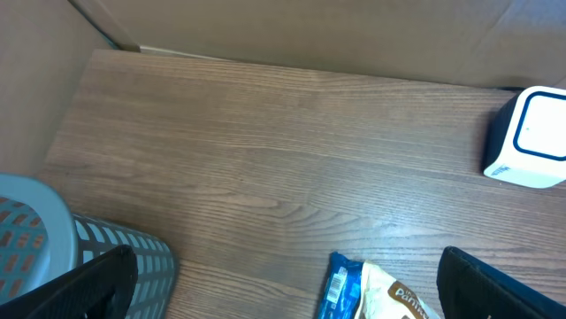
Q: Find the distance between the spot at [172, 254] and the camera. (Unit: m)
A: 0.448
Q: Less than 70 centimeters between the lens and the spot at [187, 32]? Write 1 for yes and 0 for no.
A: 1
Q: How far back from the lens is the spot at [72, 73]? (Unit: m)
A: 0.618
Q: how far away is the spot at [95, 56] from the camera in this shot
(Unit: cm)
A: 62.8
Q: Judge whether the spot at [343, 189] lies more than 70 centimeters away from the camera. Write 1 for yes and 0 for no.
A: 0
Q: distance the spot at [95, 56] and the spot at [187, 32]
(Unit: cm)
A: 23.3
